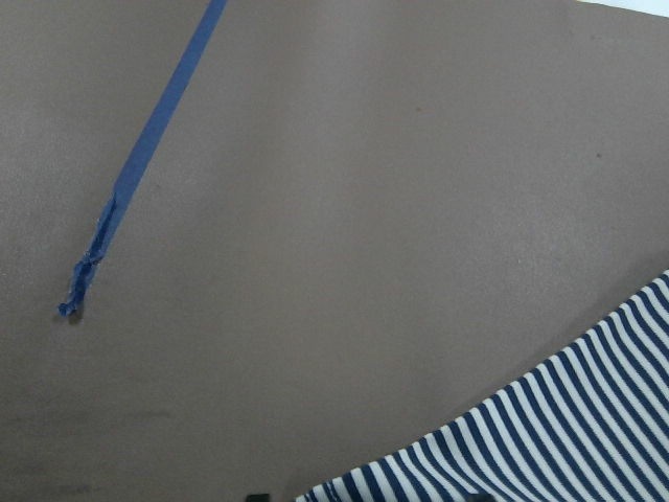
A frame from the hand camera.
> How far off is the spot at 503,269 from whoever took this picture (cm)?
The spot at 503,269 sits about 20.3 centimeters away.
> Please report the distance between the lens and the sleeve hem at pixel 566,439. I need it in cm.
The sleeve hem at pixel 566,439 sits about 16.9 centimeters away.
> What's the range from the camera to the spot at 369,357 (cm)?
Its depth is about 18.1 centimeters.
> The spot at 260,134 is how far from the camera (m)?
Roughly 0.231 meters.
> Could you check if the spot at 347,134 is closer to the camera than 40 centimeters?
yes
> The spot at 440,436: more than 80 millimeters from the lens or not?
yes
